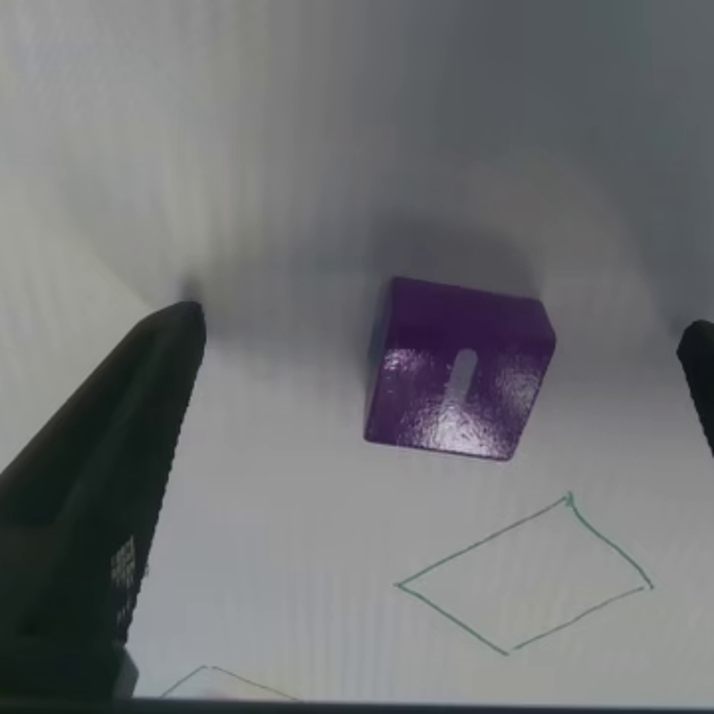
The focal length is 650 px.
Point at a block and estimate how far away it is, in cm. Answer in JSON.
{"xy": [465, 338], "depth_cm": 11.2}
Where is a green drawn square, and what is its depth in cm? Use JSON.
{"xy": [544, 574], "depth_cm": 16.9}
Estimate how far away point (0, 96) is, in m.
0.10
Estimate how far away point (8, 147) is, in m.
0.11
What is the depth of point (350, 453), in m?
0.15
